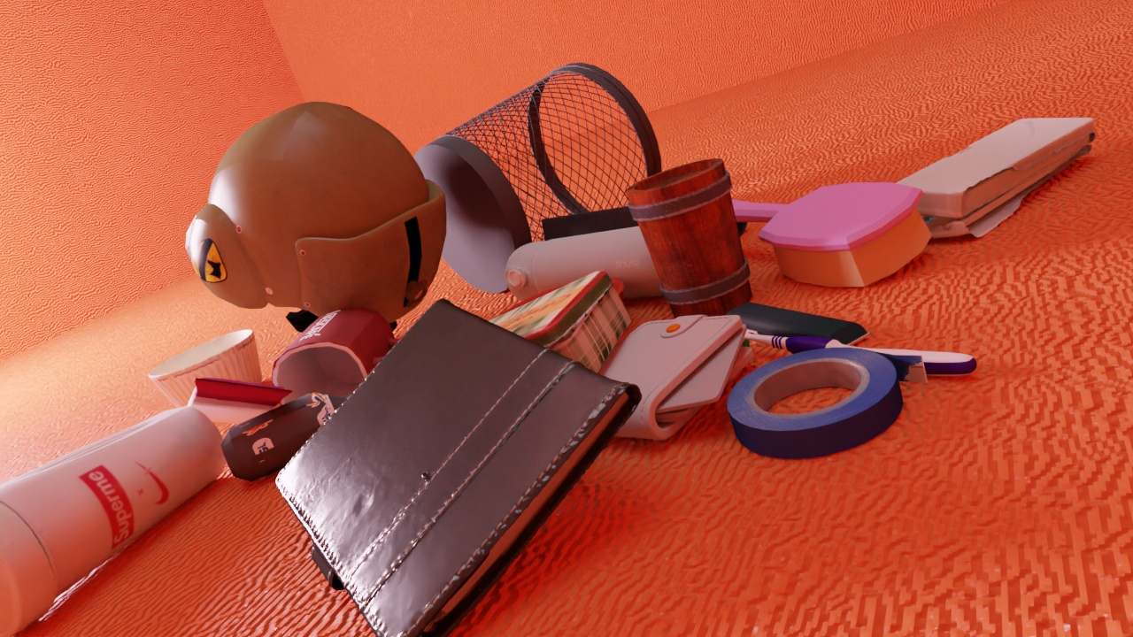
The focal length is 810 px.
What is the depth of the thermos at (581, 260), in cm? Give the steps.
Edges: (506, 282), (652, 260)
Actual size across the line of sight ≈ 14.1 cm
Size in pixels = sqrt((652 - 506)^2 + (282 - 260)^2) = 148 px
Depth = focal length * actual size / size in pixels = 810 * 14.1 / 148 = 77.2 cm
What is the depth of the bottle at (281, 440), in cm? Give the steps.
Edges: (223, 454), (343, 400)
Actual size across the line of sight ≈ 10.5 cm
Size in pixels = sqrt((343 - 223)^2 + (454 - 400)^2) = 132 px
Depth = focal length * actual size / size in pixels = 810 * 10.5 / 132 = 64.4 cm
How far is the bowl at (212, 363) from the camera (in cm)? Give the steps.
Edges: (149, 378), (256, 346)
Actual size across the line of sight ≈ 12.5 cm
Size in pixels = sqrt((256 - 149)^2 + (378 - 346)^2) = 112 px
Depth = focal length * actual size / size in pixels = 810 * 12.5 / 112 = 90.4 cm
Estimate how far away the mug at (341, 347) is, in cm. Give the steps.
Edges: (377, 313), (293, 397)
Actual size across the line of sight ≈ 10.5 cm
Size in pixels = sqrt((377 - 293)^2 + (397 - 313)^2) = 119 px
Depth = focal length * actual size / size in pixels = 810 * 10.5 / 119 = 71.5 cm
